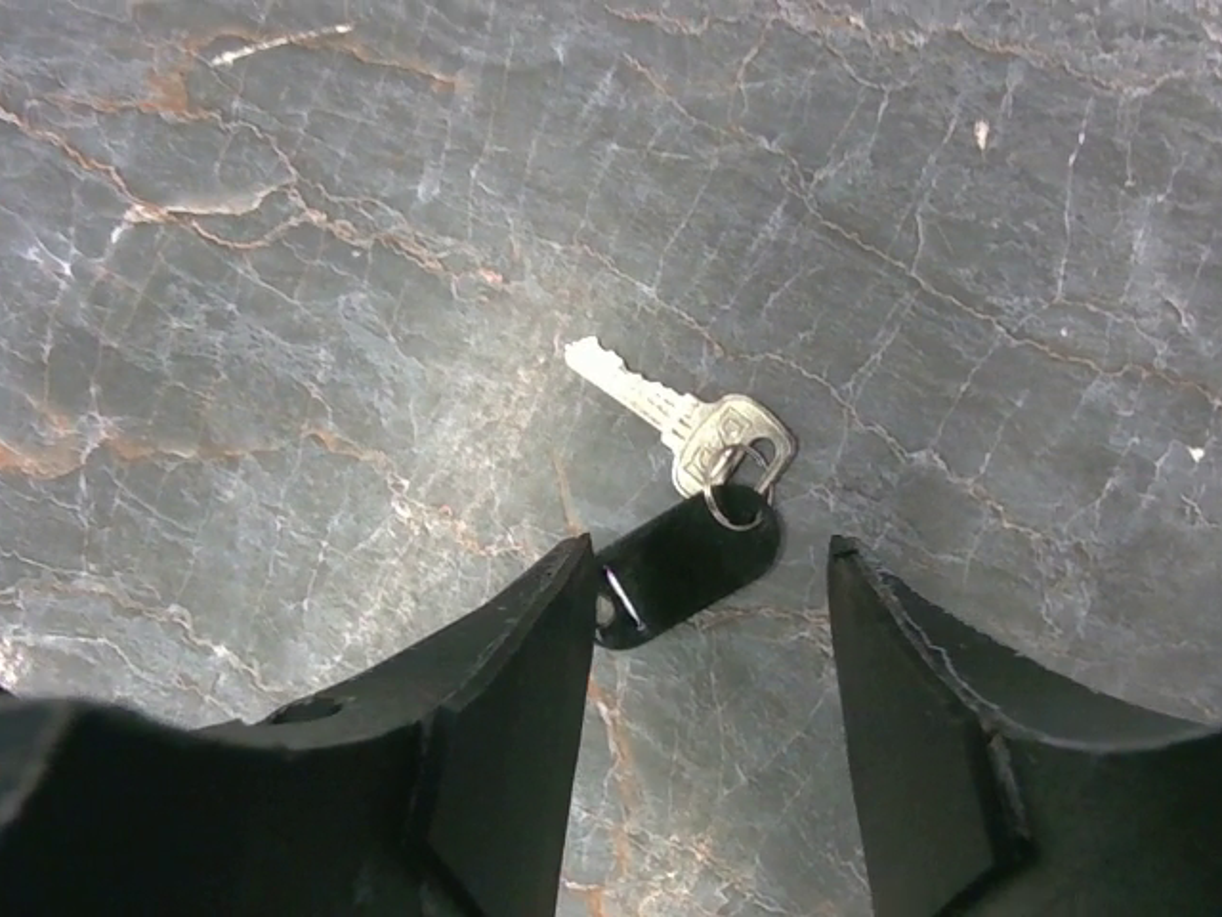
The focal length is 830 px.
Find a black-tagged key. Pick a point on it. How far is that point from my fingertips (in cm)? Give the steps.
Where the fingertips would meet: at (710, 554), depth ≈ 15.0 cm
Black-tagged key: at (686, 558), depth ≈ 17.4 cm
Ahead = object depth − fingertip depth = 17.4 − 15.0 = 2.4 cm
Right of the fingertips ≈ -0.5 cm
Down from the fingertips ≈ 0.4 cm
Distance = √(ahead² + right² + down²) = √(2.4² + (-0.5)² + 0.4²) = 2.5 cm
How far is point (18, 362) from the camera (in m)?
0.188
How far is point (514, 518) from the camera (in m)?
0.179
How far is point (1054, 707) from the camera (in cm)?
7.5
